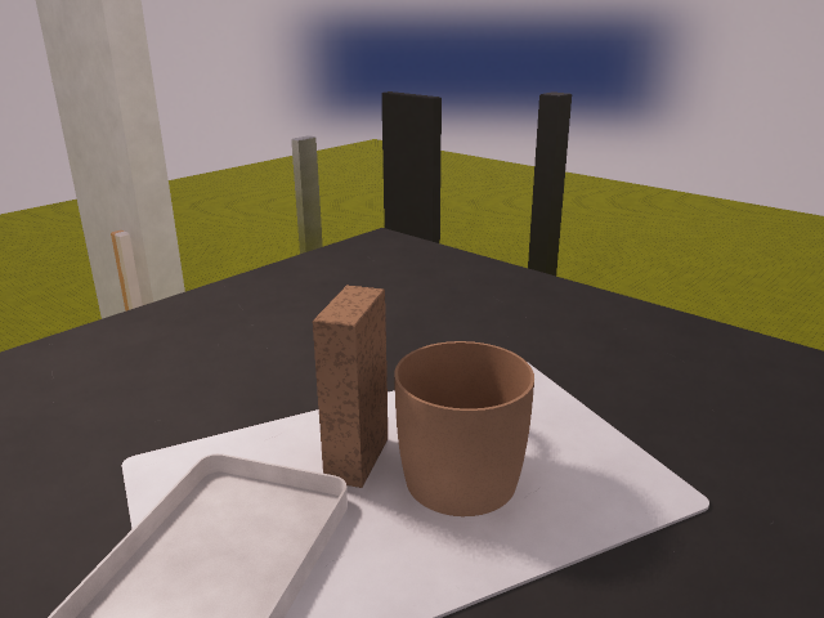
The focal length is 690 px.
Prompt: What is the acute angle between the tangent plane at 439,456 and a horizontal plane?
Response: 87°

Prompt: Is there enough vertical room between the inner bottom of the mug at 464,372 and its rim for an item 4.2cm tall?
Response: Yep

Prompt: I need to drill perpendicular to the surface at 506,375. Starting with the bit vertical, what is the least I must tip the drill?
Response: 89°

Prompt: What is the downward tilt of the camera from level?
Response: 24°

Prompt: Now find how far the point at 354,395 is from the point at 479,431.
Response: 9.0cm

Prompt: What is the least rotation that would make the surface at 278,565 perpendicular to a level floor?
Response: 90°

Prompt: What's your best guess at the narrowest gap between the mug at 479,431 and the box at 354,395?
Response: 1.9cm

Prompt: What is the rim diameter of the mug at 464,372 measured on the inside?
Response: 9.2cm

